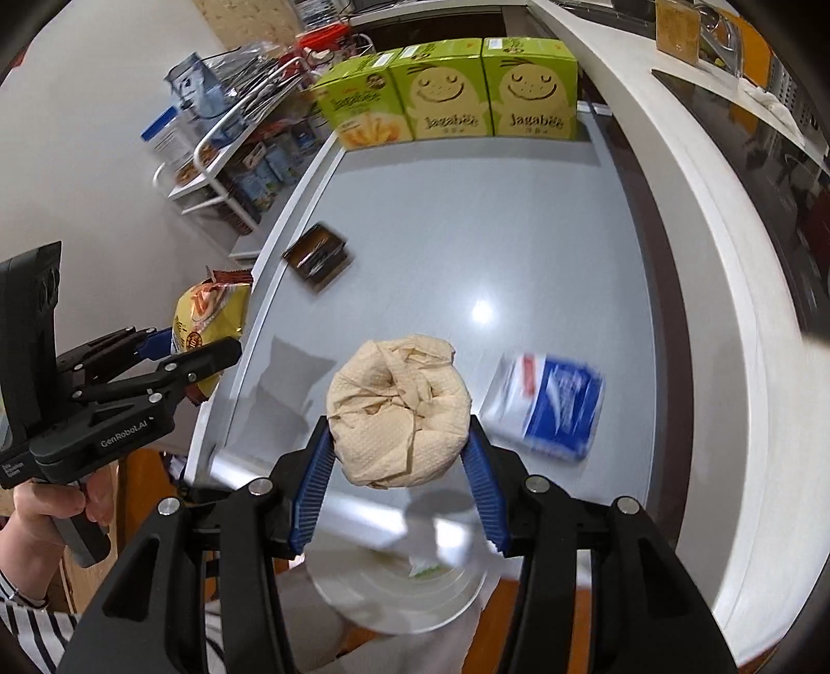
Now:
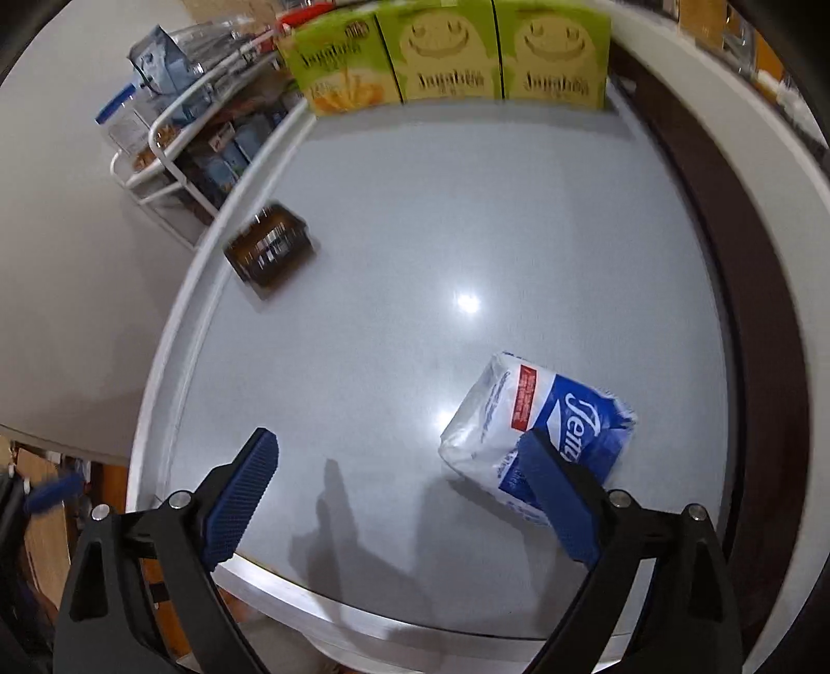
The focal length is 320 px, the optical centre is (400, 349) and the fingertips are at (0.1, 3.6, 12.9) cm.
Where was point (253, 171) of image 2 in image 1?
[298, 194]
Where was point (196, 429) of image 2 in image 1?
[253, 408]
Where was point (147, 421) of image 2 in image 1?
[209, 404]
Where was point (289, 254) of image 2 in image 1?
[332, 264]
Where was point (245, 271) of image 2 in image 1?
[297, 278]
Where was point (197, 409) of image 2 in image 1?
[255, 391]
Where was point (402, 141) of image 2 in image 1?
[413, 177]
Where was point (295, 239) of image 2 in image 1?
[338, 252]
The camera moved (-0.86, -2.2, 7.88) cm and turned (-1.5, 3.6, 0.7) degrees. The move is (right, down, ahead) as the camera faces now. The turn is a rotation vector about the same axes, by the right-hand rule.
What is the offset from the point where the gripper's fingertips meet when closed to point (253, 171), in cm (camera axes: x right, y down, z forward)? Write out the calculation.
Same point in image 1: (298, 194)
Lens distortion: too large to triangulate
Depth by eye ~ 23.8 cm
Right of the camera ~ -13.4 cm
Down from the camera ~ -16.3 cm
From the fingertips = (right, down, depth) - fingertips = (-13.4, -16.3, 23.8) - (0.1, 3.6, 12.9) = (-13.5, -19.9, 10.9) cm
Between the fingers? no
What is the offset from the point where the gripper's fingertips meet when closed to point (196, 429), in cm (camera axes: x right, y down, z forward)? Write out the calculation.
Same point in image 1: (253, 408)
Lens distortion: too large to triangulate
Depth by eye ~ 17.5 cm
Right of the camera ~ -13.4 cm
Down from the camera ~ 5.3 cm
From the fingertips = (right, down, depth) - fingertips = (-13.4, 5.3, 17.5) - (0.1, 3.6, 12.9) = (-13.5, 1.7, 4.6) cm
Between the fingers? no
